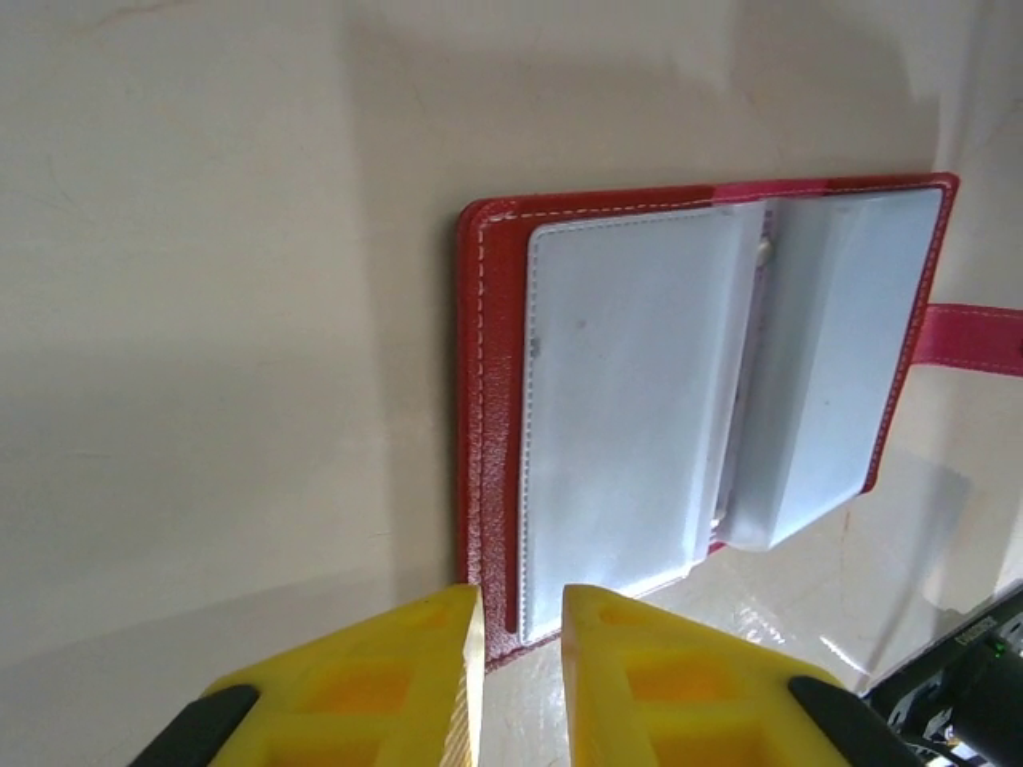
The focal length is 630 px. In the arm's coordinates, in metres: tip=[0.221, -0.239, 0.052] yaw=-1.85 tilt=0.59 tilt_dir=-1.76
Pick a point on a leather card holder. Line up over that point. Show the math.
Leather card holder: pixel (493, 398)
Where the gripper would land: (422, 507)
Offset right in the image ~ 0.012 m
Offset up in the image ~ 0.022 m
Image right, in the arm's axes = (cos(yaw), sin(yaw)) = (cos(-1.85), sin(-1.85)) = (-0.276, -0.961)
Image up, in the arm's axes = (-sin(yaw), cos(yaw)) = (0.961, -0.276)
Move = offset right * image right + offset up * image up = 0.012 * (-0.276, -0.961) + 0.022 * (0.961, -0.276) = (0.018, -0.018) m
Target = tip + move = (0.221, -0.239) + (0.018, -0.018) = (0.239, -0.257) m
Distance to move = sqrt(0.018**2 + (-0.018)**2) = 0.025 m
Lined up to begin with (within 0.02 m)? 0.025 >= 0.02, so no
